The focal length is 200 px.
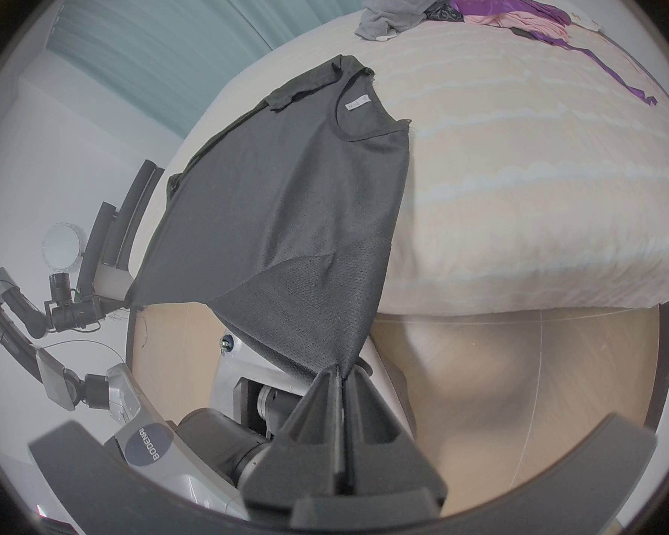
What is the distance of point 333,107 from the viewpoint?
21.9cm

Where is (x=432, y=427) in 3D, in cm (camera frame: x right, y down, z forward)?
(26.2, 42.8, 39.7)

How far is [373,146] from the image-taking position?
0.172 m

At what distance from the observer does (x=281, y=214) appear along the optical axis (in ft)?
0.620

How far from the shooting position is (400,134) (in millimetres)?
159

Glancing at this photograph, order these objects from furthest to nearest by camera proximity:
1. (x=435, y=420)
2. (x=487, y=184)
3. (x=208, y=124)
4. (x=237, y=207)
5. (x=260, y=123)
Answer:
(x=208, y=124) → (x=435, y=420) → (x=260, y=123) → (x=237, y=207) → (x=487, y=184)

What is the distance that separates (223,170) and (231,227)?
0.500 feet

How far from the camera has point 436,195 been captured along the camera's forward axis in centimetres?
13.3

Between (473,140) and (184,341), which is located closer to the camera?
(473,140)

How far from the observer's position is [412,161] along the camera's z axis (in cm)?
15.1

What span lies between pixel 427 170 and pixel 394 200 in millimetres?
42

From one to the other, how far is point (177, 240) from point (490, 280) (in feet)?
1.598

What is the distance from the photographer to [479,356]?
403 millimetres

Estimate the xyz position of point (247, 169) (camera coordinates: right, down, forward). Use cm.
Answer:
(-13.1, -14.7, 26.2)

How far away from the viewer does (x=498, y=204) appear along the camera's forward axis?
0.363 ft

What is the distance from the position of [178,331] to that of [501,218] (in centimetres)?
155.3

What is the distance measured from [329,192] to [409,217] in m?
0.078

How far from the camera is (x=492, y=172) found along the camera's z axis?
0.378ft

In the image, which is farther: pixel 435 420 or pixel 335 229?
pixel 435 420

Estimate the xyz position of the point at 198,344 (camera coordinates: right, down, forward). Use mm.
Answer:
(-746, 421, 902)

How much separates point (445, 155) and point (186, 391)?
1474 mm

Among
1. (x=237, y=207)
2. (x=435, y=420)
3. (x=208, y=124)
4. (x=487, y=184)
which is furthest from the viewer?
(x=208, y=124)

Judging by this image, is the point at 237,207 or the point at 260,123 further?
the point at 260,123
